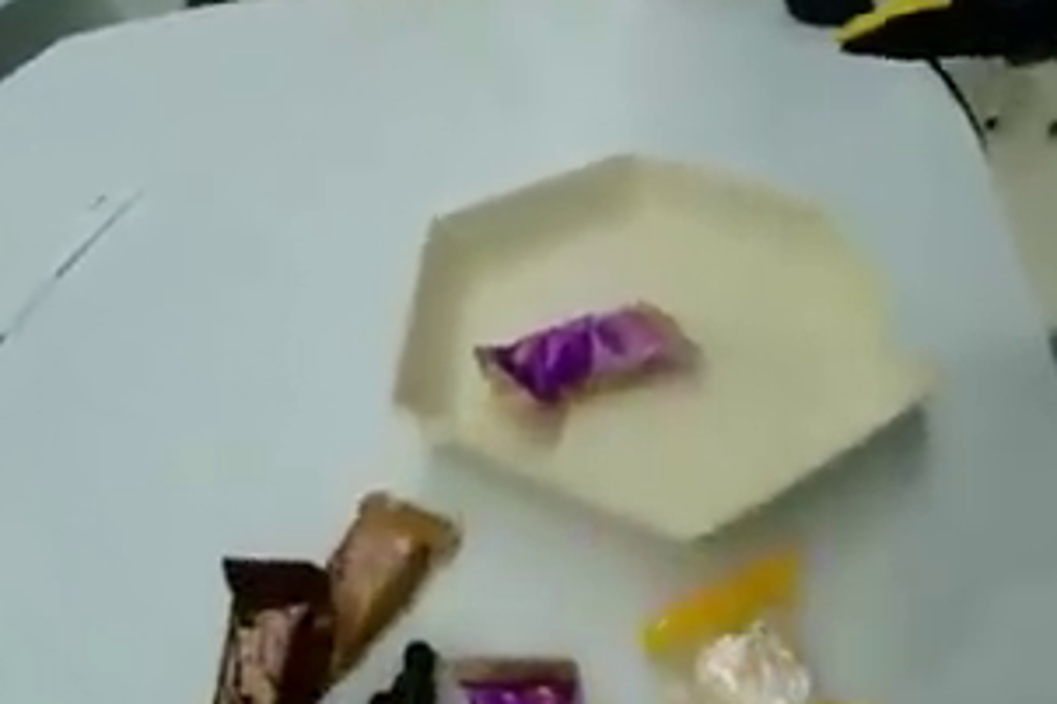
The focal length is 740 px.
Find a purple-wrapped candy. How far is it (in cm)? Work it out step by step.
Position in the image: (603, 348)
Edge pixels: (494, 384), (677, 326)
Apparent size = √((677 - 494)² + (384 - 326)²) = 192 px
Real size ≈ 7.7 cm
Depth = focal length · real size / apparent size = 740 · 7.7 / 192 = 29.7 cm
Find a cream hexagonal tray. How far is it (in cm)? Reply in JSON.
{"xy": [799, 376], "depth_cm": 28.3}
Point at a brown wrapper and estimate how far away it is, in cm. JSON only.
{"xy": [278, 646], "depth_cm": 20.9}
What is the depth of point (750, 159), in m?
0.399
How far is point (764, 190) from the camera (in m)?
0.321
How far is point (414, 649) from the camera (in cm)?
22.4
